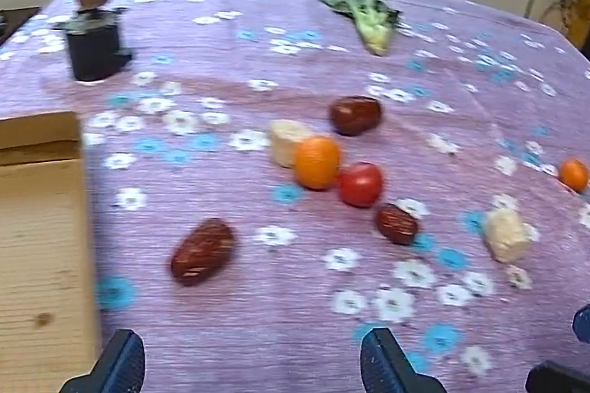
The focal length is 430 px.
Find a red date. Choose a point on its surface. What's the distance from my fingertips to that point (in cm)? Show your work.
Where the fingertips would meet: at (250, 337), depth ~ 13.1 cm
Red date: at (202, 250), depth ~ 23.2 cm
Forward = object depth - fingertip depth = 23.2 - 13.1 = 10.1 cm
Right of the fingertips ~ -2.7 cm
Down from the fingertips ~ -2.2 cm
Distance = sqrt(forward**2 + right**2 + down**2) = sqrt(10.1**2 + (-2.7)**2 + (-2.2)**2) = 10.7 cm
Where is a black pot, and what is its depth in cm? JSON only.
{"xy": [92, 44], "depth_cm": 35.3}
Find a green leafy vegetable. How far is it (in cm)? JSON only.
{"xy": [367, 13], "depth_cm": 47.9}
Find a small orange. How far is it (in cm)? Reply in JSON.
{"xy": [574, 175], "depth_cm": 31.1}
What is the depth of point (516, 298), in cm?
24.5
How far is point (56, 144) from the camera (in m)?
0.29
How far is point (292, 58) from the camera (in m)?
0.42
